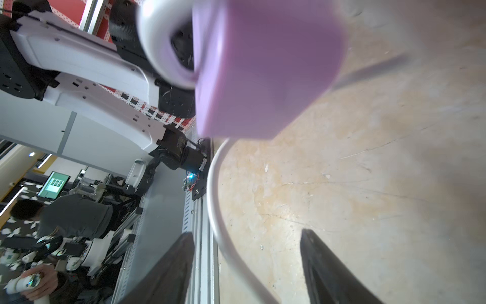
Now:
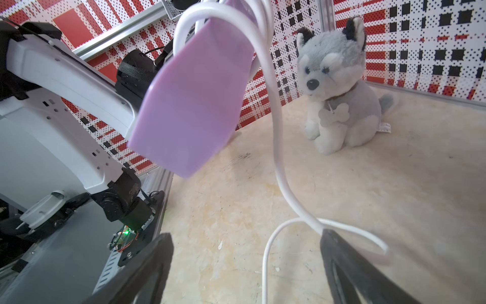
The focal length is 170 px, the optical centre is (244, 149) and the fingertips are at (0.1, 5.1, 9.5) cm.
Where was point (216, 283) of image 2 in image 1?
[268, 199]
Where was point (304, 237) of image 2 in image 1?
[357, 137]
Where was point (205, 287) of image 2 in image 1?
[260, 204]
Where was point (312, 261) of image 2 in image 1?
[369, 160]
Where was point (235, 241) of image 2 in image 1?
[279, 161]
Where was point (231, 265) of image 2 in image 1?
[280, 182]
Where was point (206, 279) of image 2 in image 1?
[260, 197]
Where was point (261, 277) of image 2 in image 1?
[311, 186]
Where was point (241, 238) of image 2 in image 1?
[285, 156]
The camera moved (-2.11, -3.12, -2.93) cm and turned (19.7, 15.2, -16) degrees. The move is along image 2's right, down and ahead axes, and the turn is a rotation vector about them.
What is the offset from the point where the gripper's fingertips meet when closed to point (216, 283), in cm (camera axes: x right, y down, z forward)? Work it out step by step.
In image 1: (268, 199)
Lens distortion: small, but non-square pixels can throw off triangulation
Estimated depth ~ 27.7 cm
Right of the camera ~ -4.7 cm
Down from the camera ~ 20.4 cm
From the fingertips = (right, down, depth) - fingertips = (-4.7, 20.4, 27.7) - (0.1, 5.1, 9.5) = (-4.8, 15.3, 18.2) cm
Between the fingers? no
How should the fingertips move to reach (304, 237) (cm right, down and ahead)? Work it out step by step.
In image 1: (357, 137)
Lens distortion: small, but non-square pixels can throw off triangulation
Estimated depth ~ 27.8 cm
Right of the camera ~ 9.8 cm
Down from the camera ~ 13.4 cm
From the fingertips = (right, down, depth) - fingertips = (9.8, 13.4, 27.8) - (0.1, 5.1, 9.5) = (9.7, 8.3, 18.3) cm
Between the fingers? no
